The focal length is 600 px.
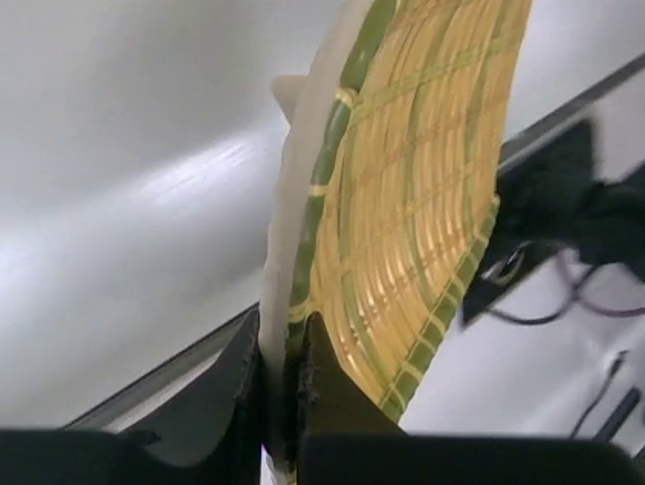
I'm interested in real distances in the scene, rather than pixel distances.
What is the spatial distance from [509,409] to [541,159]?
270 mm

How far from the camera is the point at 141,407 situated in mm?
349

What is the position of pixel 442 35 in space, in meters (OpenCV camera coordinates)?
(0.040, -0.069, 0.203)

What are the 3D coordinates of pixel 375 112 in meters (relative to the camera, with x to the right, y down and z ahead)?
(0.016, -0.039, 0.183)

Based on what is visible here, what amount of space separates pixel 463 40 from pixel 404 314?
10.4 centimetres

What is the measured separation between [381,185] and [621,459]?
176 millimetres

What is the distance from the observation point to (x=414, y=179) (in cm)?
23.0

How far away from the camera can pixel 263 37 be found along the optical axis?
1.117 ft

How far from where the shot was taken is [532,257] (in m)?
0.57

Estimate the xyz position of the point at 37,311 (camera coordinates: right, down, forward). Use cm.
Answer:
(-14.7, 3.5, 30.4)

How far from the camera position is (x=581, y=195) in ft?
1.54

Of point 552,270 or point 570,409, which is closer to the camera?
point 552,270

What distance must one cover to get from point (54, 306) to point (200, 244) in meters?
0.09

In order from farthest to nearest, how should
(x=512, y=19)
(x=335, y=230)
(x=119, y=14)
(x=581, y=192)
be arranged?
1. (x=581, y=192)
2. (x=119, y=14)
3. (x=512, y=19)
4. (x=335, y=230)

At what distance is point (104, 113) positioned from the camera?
0.977ft

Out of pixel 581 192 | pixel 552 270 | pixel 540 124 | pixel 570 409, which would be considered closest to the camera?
pixel 581 192

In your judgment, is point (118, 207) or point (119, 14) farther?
point (118, 207)

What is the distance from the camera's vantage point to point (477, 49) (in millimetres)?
233

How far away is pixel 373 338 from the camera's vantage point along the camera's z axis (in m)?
0.21

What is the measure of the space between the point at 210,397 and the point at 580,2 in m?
0.53

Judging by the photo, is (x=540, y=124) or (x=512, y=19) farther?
(x=540, y=124)

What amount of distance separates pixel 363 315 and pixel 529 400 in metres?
0.51

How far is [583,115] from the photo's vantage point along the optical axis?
55.1 centimetres
